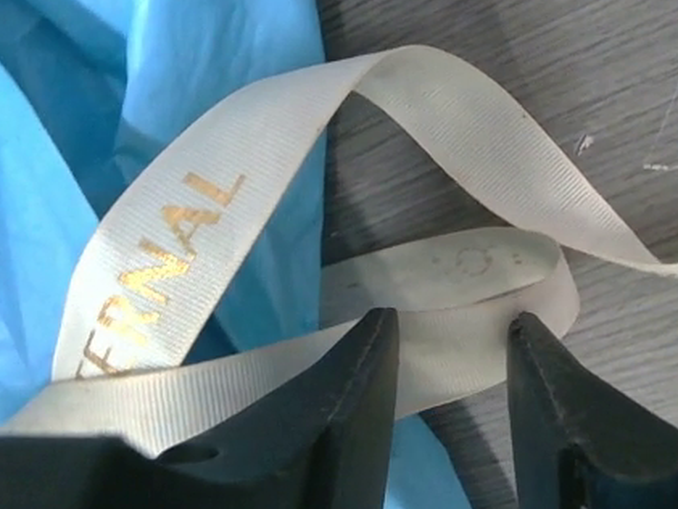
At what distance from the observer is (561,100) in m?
0.15

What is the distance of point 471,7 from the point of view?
0.500ft

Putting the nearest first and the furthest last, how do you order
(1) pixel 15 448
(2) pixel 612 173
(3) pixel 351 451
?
(1) pixel 15 448 < (3) pixel 351 451 < (2) pixel 612 173

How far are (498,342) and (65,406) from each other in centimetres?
8.5

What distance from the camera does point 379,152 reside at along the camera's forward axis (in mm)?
172

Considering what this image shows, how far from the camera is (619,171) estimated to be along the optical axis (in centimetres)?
15.3

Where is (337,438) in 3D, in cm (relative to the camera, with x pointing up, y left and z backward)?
(-2.1, 0.0, -8.1)

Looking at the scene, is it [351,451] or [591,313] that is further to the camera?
[591,313]

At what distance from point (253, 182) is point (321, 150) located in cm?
4.7

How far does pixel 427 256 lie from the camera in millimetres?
171

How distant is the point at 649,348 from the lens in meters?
0.16

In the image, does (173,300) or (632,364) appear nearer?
(173,300)

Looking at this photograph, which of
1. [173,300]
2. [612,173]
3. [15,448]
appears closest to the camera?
[15,448]

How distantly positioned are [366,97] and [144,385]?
0.251 ft

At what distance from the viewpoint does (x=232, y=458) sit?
7.5 centimetres

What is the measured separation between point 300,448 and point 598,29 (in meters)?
0.12

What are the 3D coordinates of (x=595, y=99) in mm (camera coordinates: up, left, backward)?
(35, -58, -150)

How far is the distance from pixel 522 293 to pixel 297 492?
101mm

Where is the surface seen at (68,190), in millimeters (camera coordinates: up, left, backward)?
(12, 48, -137)

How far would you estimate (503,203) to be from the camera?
6.32 inches

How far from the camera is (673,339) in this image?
0.528 ft

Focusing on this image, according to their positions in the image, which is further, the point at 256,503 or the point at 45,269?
the point at 45,269
